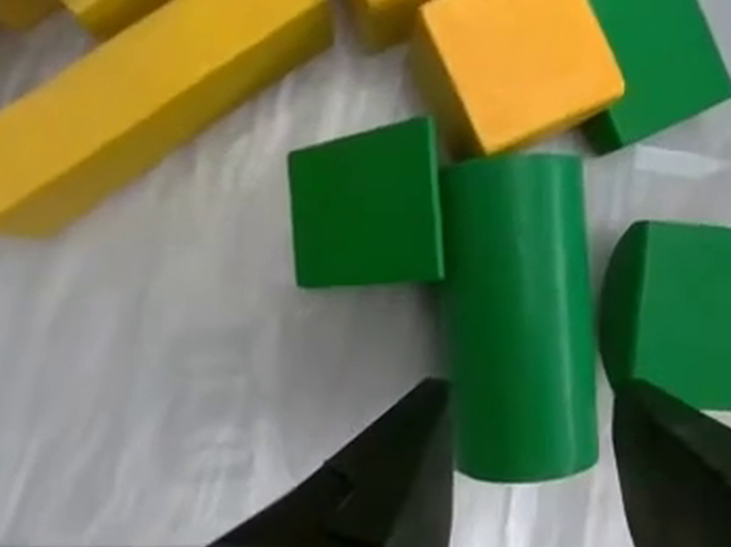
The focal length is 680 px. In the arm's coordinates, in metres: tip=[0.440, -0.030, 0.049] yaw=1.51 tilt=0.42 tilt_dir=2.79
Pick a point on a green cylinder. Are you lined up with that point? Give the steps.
Green cylinder: at (518, 315)
Where the gripper would land: (510, 397)
Error right in the image ≈ 0.002 m
Error up in the image ≈ 0.015 m
Image right, in the arm's axes = (cos(yaw), sin(yaw)) = (cos(1.51), sin(1.51)) = (0.061, 0.998)
Image up, in the arm's axes = (-sin(yaw), cos(yaw)) = (-0.998, 0.061)
Move = error right * image right + error up * image up = 0.002 * (0.061, 0.998) + 0.015 * (-0.998, 0.061) = (-0.015, 0.003) m
Target = tip + move = (0.440, -0.030) + (-0.015, 0.003) = (0.425, -0.027) m
Length of the move = sqrt((-0.015)^2 + 0.003^2) = 0.015 m
Lined up (within 0.02 m)? 0.015 < 0.02, so yes
